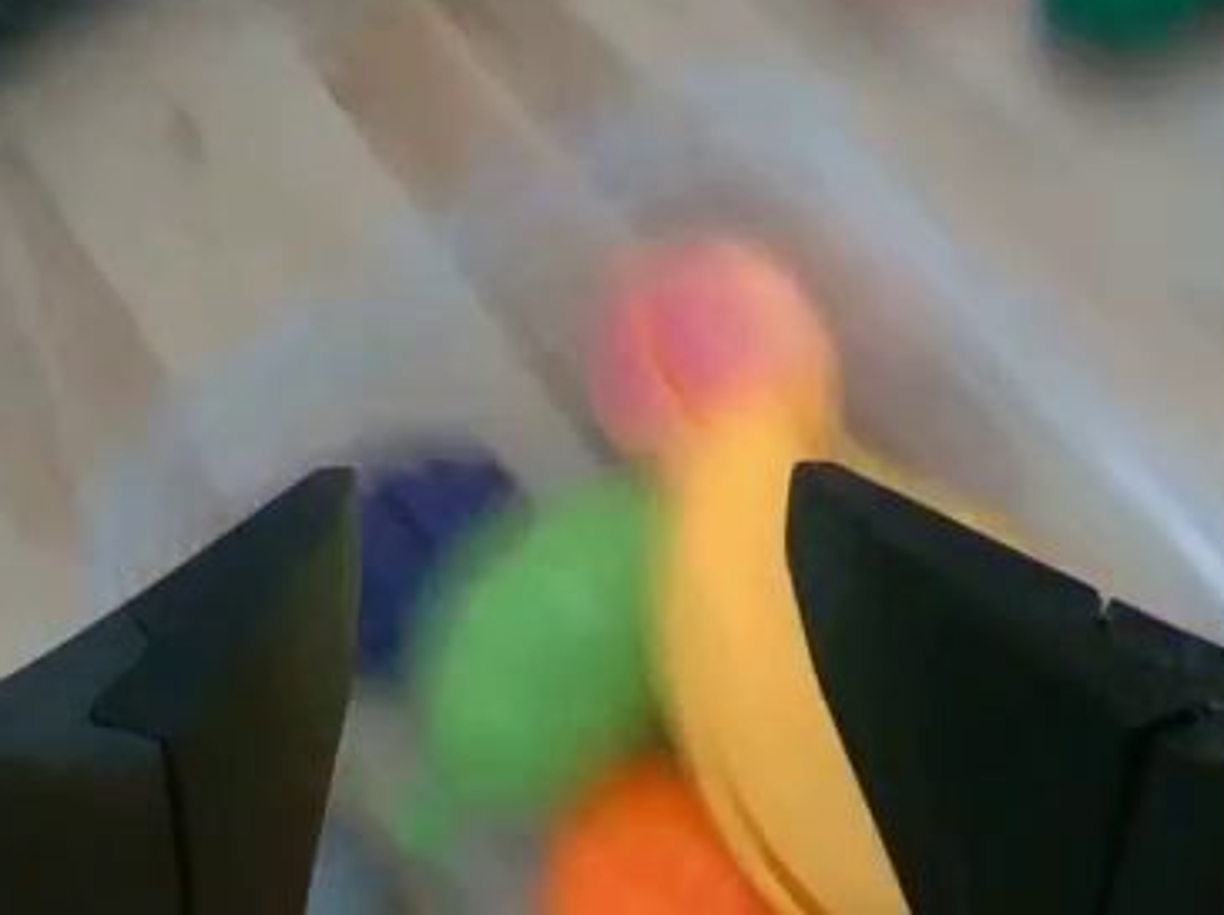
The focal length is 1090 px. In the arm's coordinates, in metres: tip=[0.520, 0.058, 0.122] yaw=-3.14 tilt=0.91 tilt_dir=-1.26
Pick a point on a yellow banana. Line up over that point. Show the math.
Yellow banana: at (732, 631)
Where the gripper would land: (717, 651)
Offset right in the picture ~ 0.002 m
Offset up in the picture ~ 0.003 m
Picture right, in the arm's axes = (cos(yaw), sin(yaw)) = (cos(-3.14), sin(-3.14)) = (-1.000, -0.002)
Picture up, in the arm's axes = (-sin(yaw), cos(yaw)) = (0.002, -1.000)
Move = offset right * picture right + offset up * picture up = 0.002 * (-1.000, -0.002) + 0.003 * (0.002, -1.000) = (-0.002, -0.003) m
New position = tip + move = (0.520, 0.058) + (-0.002, -0.003) = (0.518, 0.055) m
Length of the move = sqrt((-0.002)**2 + (-0.003)**2) = 0.004 m
Lined up to begin with (within 0.02 m)? 0.004 < 0.02, so yes
